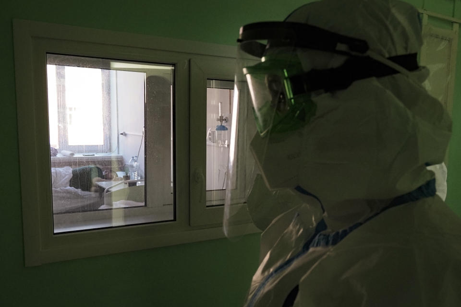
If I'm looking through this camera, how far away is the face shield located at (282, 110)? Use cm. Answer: Around 59 cm
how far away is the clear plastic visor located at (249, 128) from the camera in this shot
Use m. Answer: Around 0.68 m
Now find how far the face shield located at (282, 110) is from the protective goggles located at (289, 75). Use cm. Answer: Around 5 cm
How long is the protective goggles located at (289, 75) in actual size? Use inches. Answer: Around 9 in
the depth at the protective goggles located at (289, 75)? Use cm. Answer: Around 58 cm
